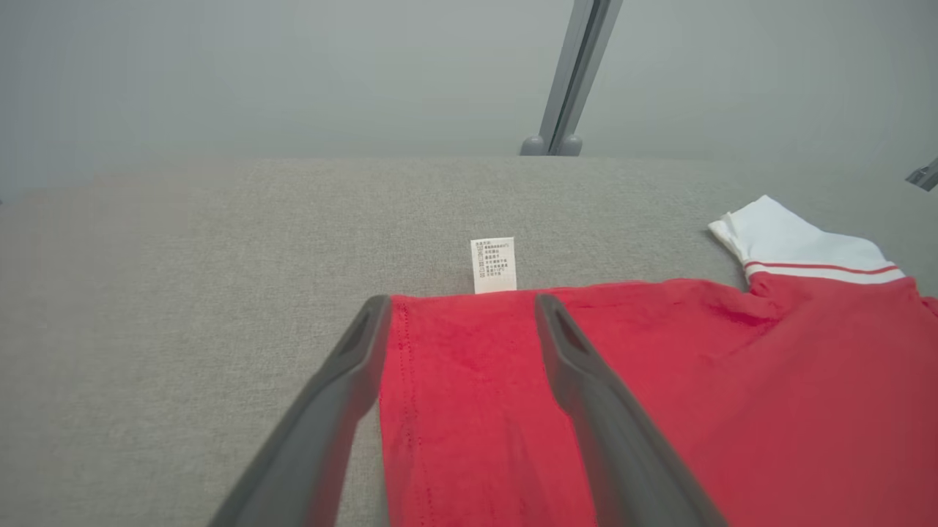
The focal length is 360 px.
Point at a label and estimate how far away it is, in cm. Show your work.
Position in the image: (493, 264)
Edge pixels: (491, 238), (496, 291)
Size in pixels = √((496 - 491)² + (291 - 238)²) = 53 px
Actual size ≈ 3.2 cm
Distance from the camera = focal length · actual size / size in pixels = 360 · 3.2 / 53 = 21.7 cm
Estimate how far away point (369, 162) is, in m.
0.32
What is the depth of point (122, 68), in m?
0.44
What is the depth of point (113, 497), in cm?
14.0
